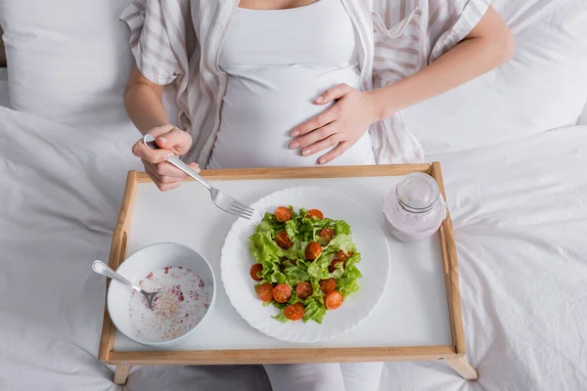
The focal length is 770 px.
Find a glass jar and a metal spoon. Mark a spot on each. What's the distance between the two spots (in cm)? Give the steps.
Glass jar: pixel (415, 207), depth ≈ 102.5 cm
Metal spoon: pixel (122, 280), depth ≈ 103.1 cm
Offset in the image plane ≈ 40.5 cm
Depth offset = 103.1 − 102.5 = 0.6 cm
Straight-line distance = √(offset in the image plane² + depth offset²) = √(40.5² + 0.6²) = 40.5 cm
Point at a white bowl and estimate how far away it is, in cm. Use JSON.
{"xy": [141, 272], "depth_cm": 106.7}
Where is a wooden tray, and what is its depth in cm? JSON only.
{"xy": [294, 353], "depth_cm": 101.0}
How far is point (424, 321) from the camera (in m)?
1.03
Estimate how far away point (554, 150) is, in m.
1.42
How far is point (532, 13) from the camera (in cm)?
131.8
